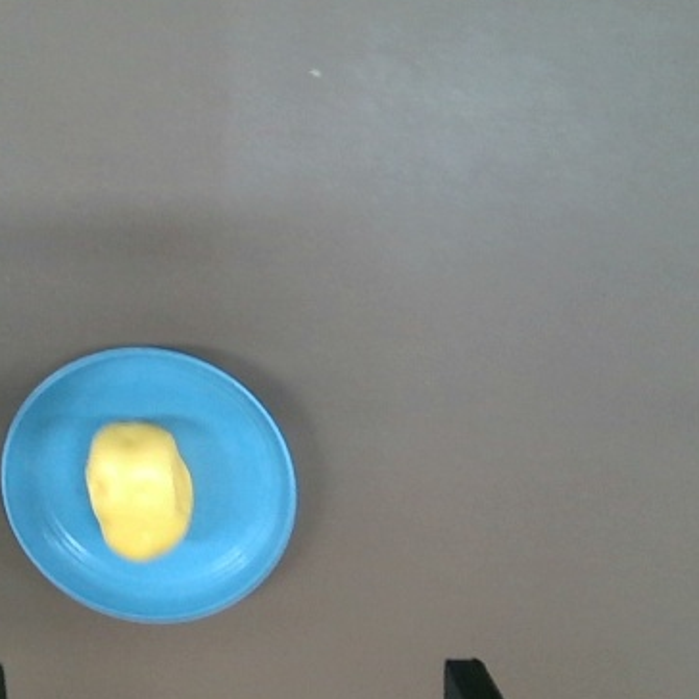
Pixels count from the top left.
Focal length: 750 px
### how wide the potato at x=141, y=488 is?
Looks like 0.063 meters.

### Actual length of the potato at x=141, y=488, please.
It comes to about 0.089 meters.

### What is the direct line distance between the potato at x=141, y=488 and the blue plate at x=242, y=538?
Straight line: 0.090 meters.

